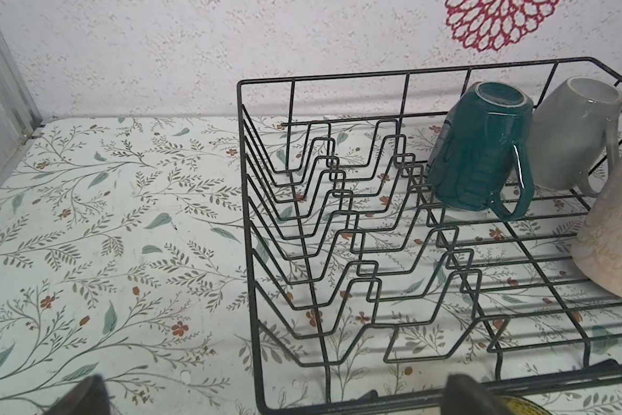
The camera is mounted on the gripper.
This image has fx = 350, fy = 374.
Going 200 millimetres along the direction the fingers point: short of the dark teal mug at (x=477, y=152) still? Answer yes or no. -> yes
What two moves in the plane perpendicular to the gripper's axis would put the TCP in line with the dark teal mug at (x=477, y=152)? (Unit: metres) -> right 0.19, then down 0.04
